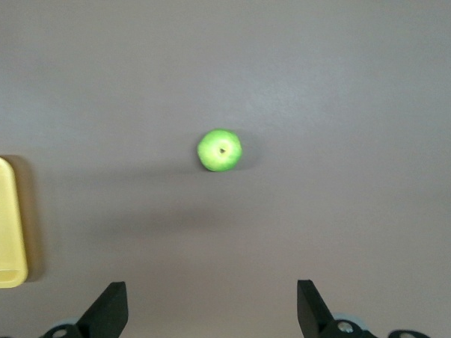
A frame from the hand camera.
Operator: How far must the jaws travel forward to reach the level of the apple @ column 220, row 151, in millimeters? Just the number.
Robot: 339
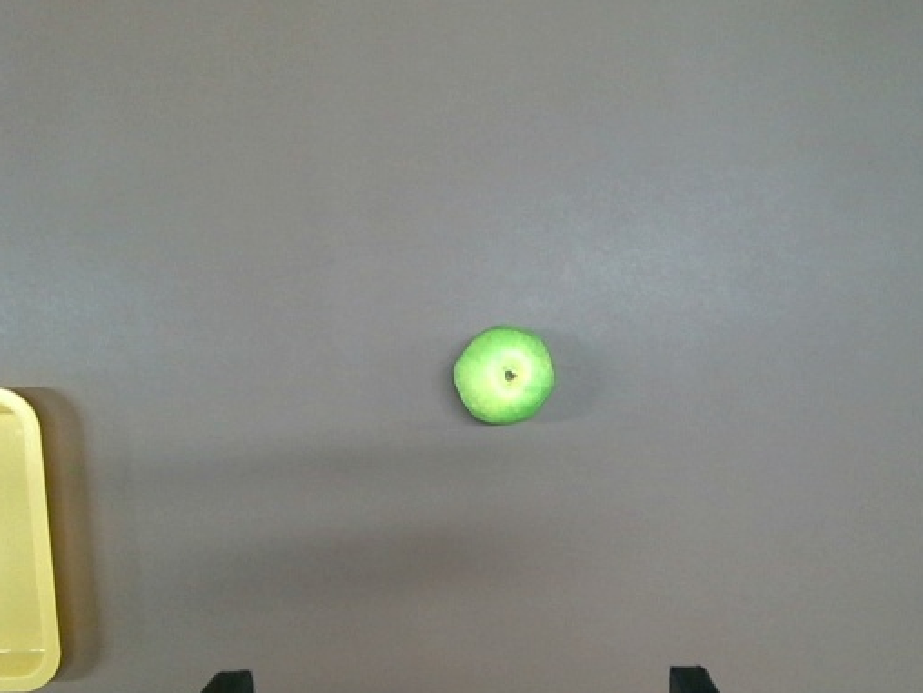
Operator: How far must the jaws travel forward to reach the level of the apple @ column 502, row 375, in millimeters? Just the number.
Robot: 374
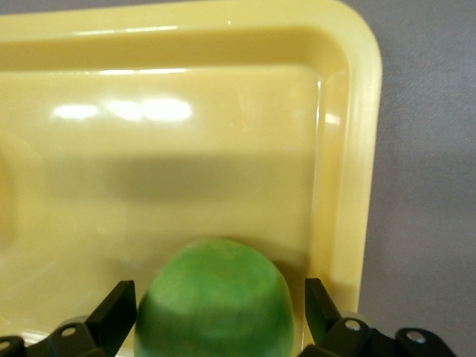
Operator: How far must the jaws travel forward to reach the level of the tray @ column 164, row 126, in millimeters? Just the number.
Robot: 21
